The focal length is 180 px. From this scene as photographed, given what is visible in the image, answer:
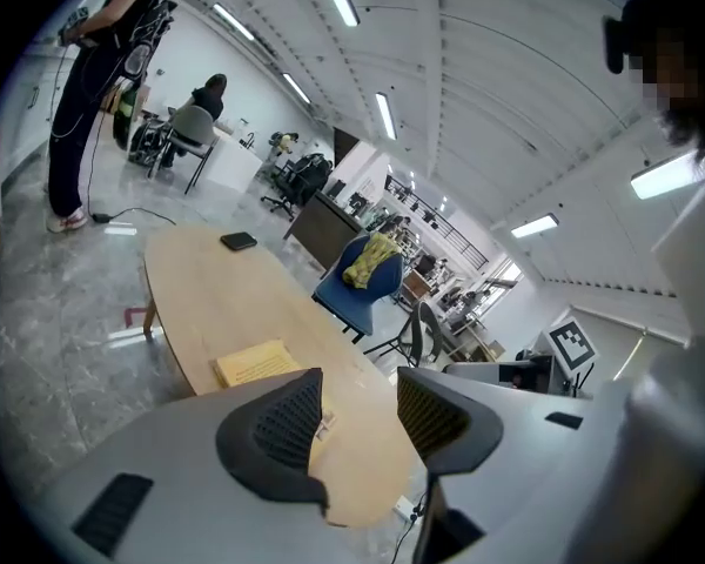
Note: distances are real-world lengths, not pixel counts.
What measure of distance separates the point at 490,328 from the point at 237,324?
4438mm

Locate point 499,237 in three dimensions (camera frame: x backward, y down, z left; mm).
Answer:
(-2921, -903, -2953)

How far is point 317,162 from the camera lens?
314.0 cm

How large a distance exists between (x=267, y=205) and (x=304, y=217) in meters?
1.185

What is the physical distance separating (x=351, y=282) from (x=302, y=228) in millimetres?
1220

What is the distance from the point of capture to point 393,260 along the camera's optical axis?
1089 mm

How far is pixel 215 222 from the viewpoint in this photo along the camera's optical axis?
1.367 metres

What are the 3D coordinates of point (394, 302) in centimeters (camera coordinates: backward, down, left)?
(-329.8, 39.0, -78.6)

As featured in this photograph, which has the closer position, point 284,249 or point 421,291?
point 284,249

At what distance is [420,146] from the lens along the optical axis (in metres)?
2.875

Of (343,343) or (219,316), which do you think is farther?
(343,343)

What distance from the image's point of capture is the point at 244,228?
1648 mm

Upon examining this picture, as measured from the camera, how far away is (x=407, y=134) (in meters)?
2.814

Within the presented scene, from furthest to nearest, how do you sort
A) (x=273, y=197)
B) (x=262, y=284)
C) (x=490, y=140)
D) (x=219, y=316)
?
(x=273, y=197), (x=490, y=140), (x=262, y=284), (x=219, y=316)

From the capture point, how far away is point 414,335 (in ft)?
3.234

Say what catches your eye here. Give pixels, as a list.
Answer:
- white ceiling (476,86)

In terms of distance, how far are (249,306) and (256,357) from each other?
165mm

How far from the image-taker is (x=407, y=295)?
11.661 feet
